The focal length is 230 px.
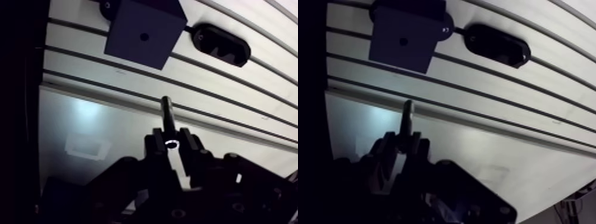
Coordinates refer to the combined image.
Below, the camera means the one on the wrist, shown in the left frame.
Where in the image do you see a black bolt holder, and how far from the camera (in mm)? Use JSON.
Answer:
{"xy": [222, 44], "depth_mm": 310}

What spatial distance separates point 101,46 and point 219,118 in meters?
0.282

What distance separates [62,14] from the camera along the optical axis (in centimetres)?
28.6

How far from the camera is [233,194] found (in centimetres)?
9.1

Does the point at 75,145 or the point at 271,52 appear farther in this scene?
the point at 75,145

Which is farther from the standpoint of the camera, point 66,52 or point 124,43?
point 66,52

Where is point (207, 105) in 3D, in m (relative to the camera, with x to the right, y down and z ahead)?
(0.113, -0.012, 0.432)

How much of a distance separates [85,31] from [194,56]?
6.78 inches

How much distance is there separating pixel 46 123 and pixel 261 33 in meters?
0.438

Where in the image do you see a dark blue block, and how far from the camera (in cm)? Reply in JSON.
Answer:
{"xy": [143, 28], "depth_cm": 23.7}

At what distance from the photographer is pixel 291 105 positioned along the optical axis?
440 mm

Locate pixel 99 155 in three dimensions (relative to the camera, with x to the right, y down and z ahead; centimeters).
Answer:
(-11.9, 10.6, 53.7)

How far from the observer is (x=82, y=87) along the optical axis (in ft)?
1.283

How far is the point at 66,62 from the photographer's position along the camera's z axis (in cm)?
35.0

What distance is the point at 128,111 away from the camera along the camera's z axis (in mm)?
425

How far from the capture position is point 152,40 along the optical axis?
0.249 meters

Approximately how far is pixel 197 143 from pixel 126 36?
0.494ft

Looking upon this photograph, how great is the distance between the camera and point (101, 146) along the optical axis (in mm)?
508
